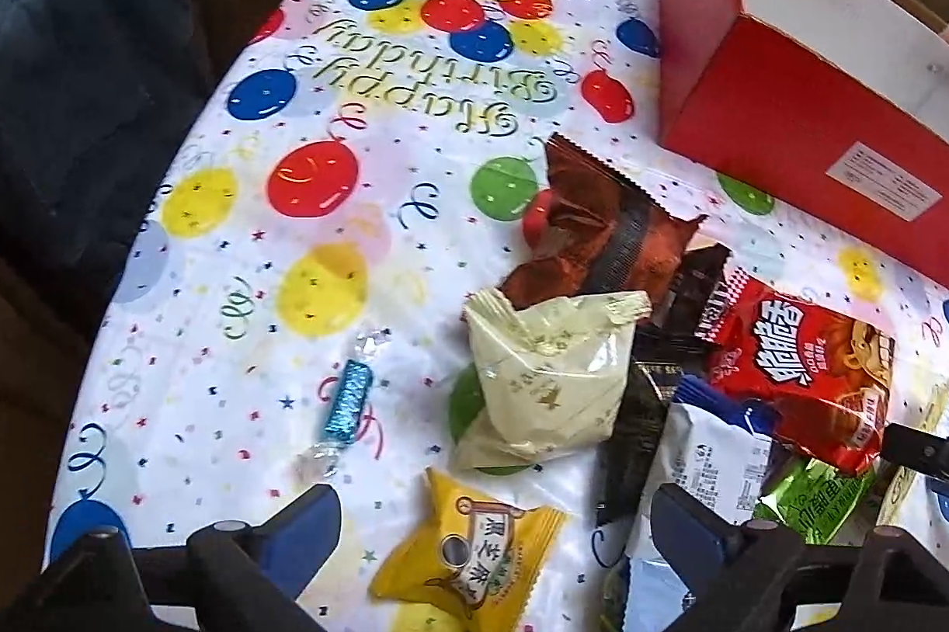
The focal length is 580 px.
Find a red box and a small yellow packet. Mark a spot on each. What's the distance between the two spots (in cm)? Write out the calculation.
Red box: at (807, 87), depth ≈ 25.3 cm
Small yellow packet: at (474, 560), depth ≈ 19.4 cm
Gap in the image plane ≈ 27.5 cm
Depth gap = 25.3 − 19.4 = 5.9 cm
Distance = √(gap in the image plane² + depth gap²) = √(27.5² + 5.9²) = 28.1 cm
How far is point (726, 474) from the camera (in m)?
0.211
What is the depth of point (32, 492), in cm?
65.1
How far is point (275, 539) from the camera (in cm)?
10.4
